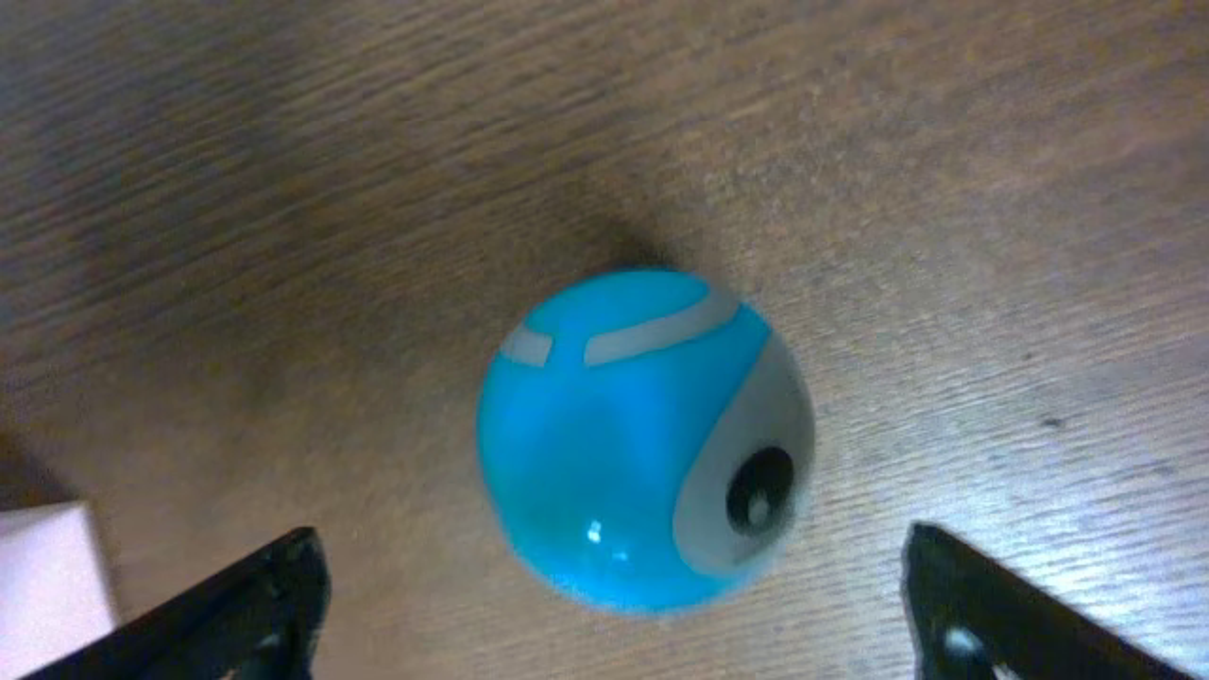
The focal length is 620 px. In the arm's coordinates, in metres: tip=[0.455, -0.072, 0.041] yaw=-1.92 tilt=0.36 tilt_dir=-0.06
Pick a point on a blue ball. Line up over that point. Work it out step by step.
Blue ball: pixel (648, 424)
Going straight down, the gripper lands at: (597, 562)
Offset right in the picture ≈ 0.007 m
Offset up in the picture ≈ 0.024 m
Picture right, in the arm's axes = (cos(yaw), sin(yaw)) = (cos(-1.92), sin(-1.92)) = (-0.342, -0.940)
Picture up, in the arm's axes = (-sin(yaw), cos(yaw)) = (0.940, -0.342)
Move = offset right · picture right + offset up · picture up = 0.007 · (-0.342, -0.940) + 0.024 · (0.940, -0.342) = (0.020, -0.015) m
Target = tip + move = (0.455, -0.072) + (0.020, -0.015) = (0.475, -0.087) m
Distance to move = √(0.020² + (-0.015)²) = 0.025 m
Lined up before the move (within 0.02 m)? 0.025 ≥ 0.02, so no
